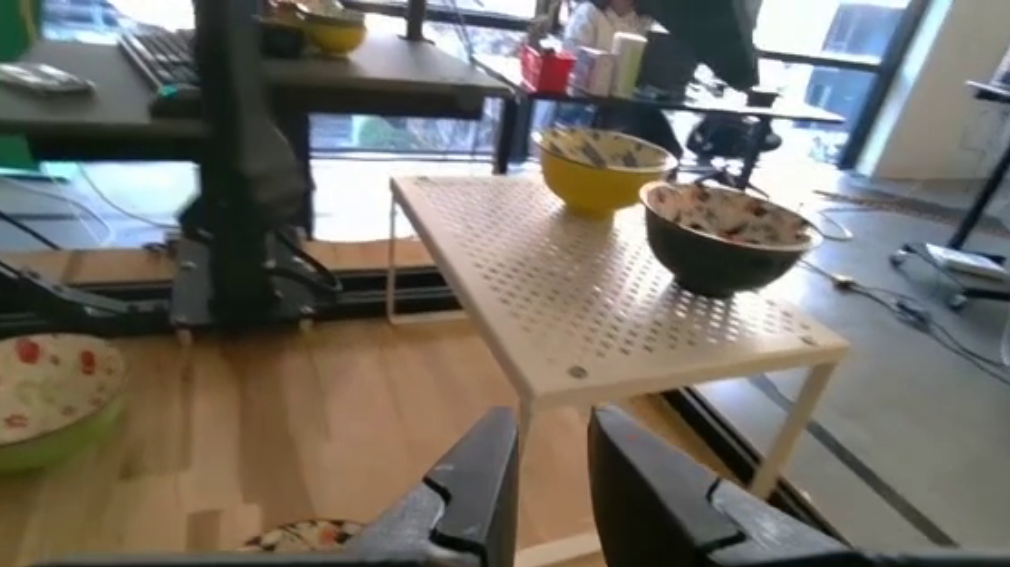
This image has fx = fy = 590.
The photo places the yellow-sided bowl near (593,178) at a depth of 46.6 centimeters.
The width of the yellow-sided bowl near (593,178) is 9.6 centimeters.
